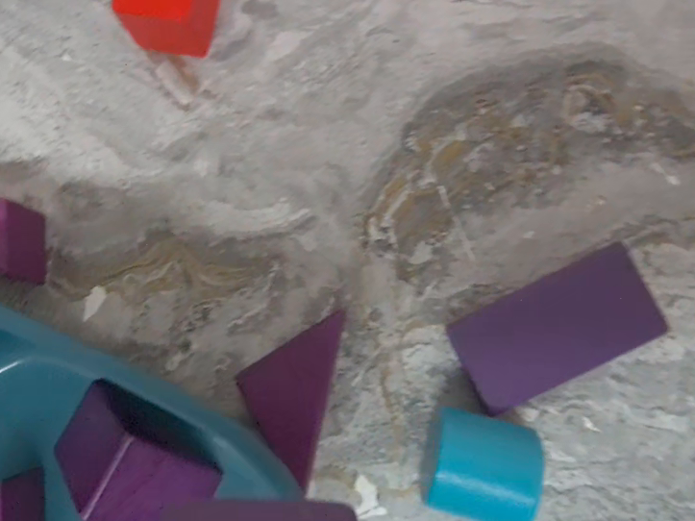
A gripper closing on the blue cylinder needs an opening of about 3 centimeters.
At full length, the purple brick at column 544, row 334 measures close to 6 centimeters.
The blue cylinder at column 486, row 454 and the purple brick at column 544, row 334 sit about 4 centimeters from each other.
